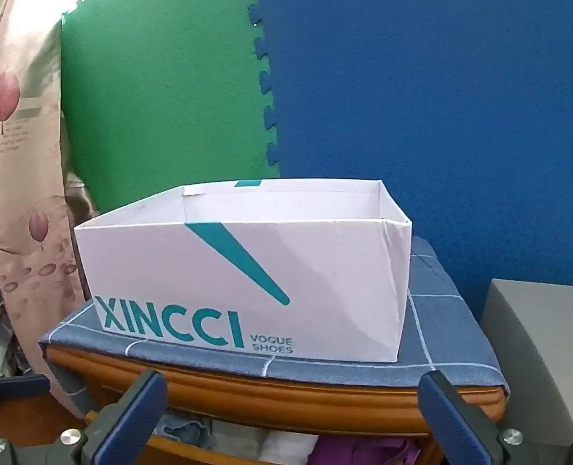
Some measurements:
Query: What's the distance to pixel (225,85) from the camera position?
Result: 22.5 inches.
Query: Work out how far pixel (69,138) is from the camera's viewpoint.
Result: 28.6 inches.
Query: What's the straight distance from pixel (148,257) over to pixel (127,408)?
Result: 6.6 inches.
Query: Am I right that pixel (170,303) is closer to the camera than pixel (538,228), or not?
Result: Yes.
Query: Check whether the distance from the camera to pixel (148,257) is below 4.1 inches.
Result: No.
